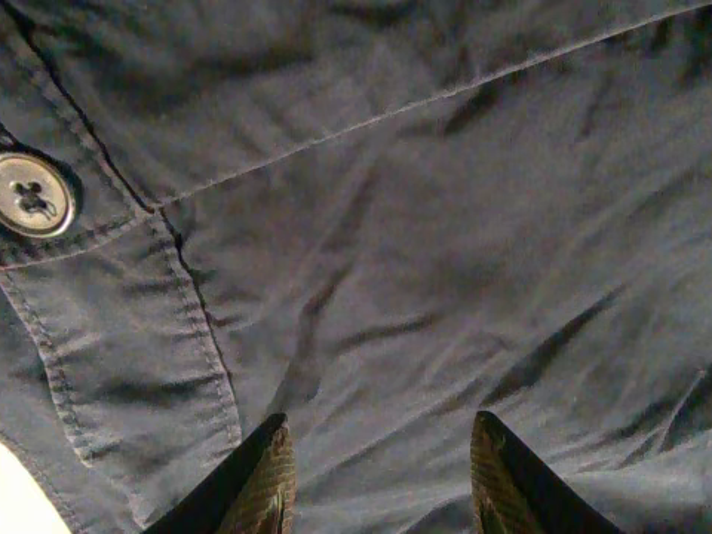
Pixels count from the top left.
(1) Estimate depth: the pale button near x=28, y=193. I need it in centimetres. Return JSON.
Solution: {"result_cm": 11.7}
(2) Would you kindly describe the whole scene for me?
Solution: Dark, wrinkled fabric with stitched seams fills almost the whole view, with a pale button near the left edge. Dark gripper fingers reach in from the bottom, and a bright white patch shows in the lower left corner.
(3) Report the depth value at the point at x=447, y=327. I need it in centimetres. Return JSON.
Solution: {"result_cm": 14.8}
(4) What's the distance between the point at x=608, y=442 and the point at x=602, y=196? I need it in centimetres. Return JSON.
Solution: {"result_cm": 9.4}
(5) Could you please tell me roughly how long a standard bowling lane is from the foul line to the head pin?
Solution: About 18.3 metres (60 feet)
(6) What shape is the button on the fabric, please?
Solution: Round
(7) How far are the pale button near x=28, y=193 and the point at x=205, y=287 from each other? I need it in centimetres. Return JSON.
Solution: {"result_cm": 4.6}
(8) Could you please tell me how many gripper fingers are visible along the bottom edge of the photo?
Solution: Two
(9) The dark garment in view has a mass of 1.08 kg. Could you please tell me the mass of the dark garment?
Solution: 1.08 kg
